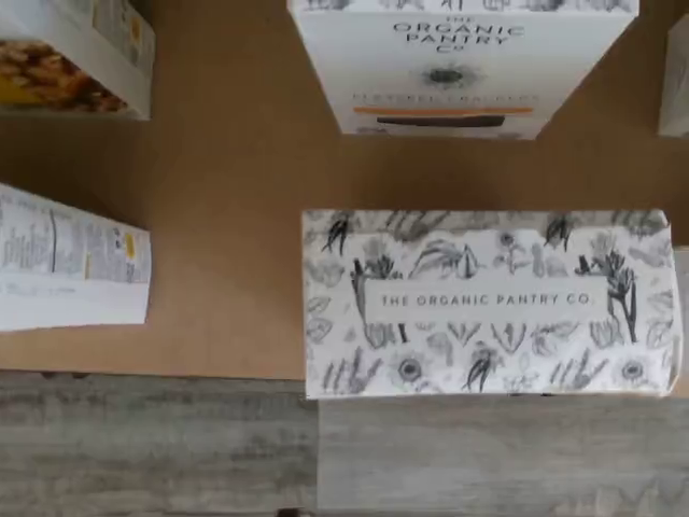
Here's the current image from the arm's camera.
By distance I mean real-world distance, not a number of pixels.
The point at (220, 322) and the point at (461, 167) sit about 17.8 cm from each other.
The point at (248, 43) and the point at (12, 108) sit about 14.8 cm from each other.
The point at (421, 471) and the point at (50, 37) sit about 35.3 cm from each other.
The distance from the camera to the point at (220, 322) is 40.4 cm.
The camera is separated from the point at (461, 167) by 40.0 cm.
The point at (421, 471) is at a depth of 46.4 cm.
